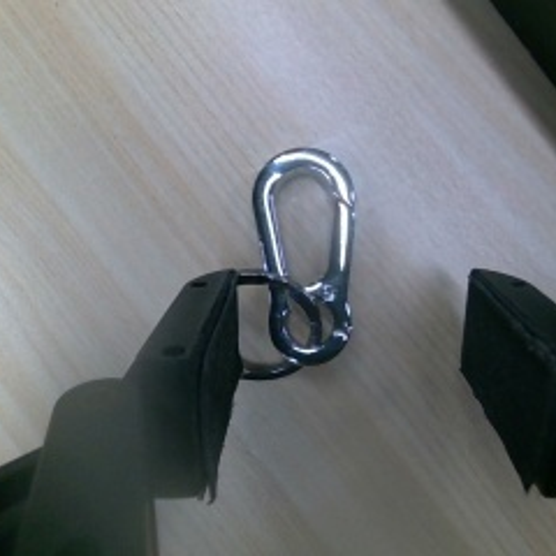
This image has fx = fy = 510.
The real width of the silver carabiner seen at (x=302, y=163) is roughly 0.020 metres.
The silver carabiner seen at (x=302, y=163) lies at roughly 0.117 metres from the camera.
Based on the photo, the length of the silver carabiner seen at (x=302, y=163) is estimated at 0.050 metres.
